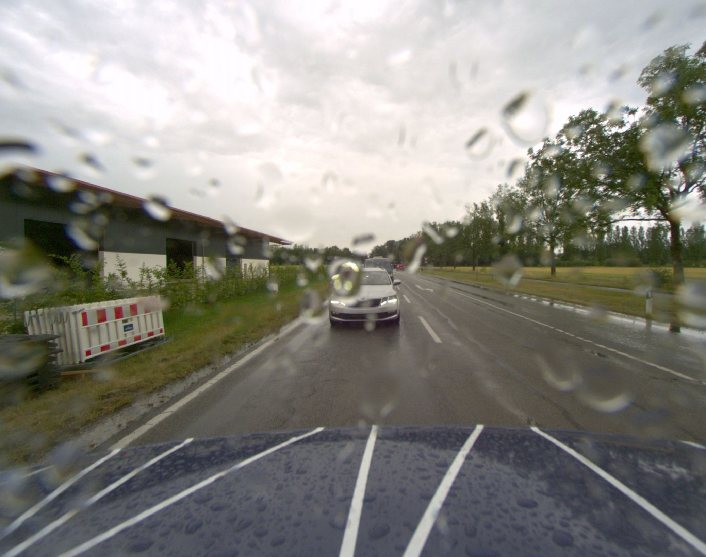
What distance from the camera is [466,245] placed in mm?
69330

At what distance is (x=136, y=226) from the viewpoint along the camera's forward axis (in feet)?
105

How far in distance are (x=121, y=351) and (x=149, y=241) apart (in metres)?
31.9

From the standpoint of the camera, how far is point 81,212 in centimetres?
2641

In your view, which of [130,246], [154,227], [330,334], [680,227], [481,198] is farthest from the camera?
[481,198]

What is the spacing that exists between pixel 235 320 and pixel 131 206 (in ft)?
82.4

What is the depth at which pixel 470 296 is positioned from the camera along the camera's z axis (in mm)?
11940

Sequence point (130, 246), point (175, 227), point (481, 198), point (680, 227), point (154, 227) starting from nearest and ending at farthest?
point (680, 227), point (130, 246), point (154, 227), point (175, 227), point (481, 198)

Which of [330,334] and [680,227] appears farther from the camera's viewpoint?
[680,227]

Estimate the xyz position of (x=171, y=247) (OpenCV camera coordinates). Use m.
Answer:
(-39.86, -6.97, 71.99)

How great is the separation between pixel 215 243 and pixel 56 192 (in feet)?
74.1

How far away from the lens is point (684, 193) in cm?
1595

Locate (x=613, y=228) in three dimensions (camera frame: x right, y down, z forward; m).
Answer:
(20.12, -3.80, 22.24)

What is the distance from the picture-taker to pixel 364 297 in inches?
293

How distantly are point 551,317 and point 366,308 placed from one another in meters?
4.88

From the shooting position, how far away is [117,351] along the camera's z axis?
6.74 m

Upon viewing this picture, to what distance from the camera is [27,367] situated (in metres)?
4.80

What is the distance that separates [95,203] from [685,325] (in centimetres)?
3679

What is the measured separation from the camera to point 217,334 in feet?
28.1

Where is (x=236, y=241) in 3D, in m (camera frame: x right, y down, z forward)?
(-19.25, -6.30, 53.63)

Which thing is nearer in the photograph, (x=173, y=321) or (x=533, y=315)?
(x=533, y=315)

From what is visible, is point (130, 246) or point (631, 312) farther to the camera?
point (130, 246)

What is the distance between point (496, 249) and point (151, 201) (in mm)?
48922
